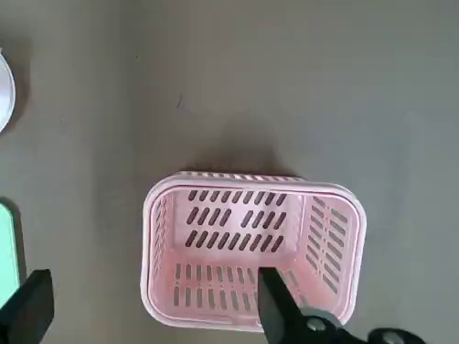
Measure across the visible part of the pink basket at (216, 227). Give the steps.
Actual size ≈ 27.4 cm
Edges: (144, 246), (360, 259)
Size in the image = √((360 − 144)² + (259 − 246)²) = 216 px
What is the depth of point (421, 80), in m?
0.55
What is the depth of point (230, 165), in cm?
58.1
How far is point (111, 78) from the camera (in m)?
0.57
